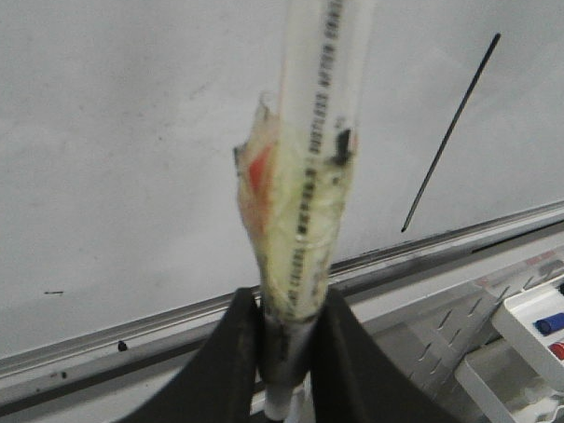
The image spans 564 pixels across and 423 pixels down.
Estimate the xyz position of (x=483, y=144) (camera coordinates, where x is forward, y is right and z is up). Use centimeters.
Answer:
(23.2, 10.2, 3.4)

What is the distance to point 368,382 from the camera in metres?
0.07

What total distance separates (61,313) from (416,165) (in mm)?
157

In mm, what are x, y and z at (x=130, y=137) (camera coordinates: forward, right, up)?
(130, -43, 21)

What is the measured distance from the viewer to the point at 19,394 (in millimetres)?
167

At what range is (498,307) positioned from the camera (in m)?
0.44

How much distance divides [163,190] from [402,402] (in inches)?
4.00

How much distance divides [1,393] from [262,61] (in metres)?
0.14

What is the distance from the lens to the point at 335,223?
0.09 metres

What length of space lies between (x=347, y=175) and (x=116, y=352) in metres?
0.14

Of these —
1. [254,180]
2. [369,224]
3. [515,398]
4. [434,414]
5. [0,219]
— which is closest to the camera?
[434,414]

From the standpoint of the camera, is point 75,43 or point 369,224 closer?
point 75,43

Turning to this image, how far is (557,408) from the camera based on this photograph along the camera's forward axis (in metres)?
0.47

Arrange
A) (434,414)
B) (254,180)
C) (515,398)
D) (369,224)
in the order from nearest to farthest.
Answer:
(434,414), (254,180), (369,224), (515,398)

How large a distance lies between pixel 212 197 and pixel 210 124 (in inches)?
1.15

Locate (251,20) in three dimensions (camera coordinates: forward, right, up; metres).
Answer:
(0.127, -0.009, 0.054)

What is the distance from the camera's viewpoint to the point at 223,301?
200 mm

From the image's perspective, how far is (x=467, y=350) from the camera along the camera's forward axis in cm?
48.2

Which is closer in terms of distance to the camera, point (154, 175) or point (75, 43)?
point (75, 43)

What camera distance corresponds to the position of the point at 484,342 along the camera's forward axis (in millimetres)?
493

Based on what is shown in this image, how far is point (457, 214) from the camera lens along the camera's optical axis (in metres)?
0.27

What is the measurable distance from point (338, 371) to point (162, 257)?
0.10m
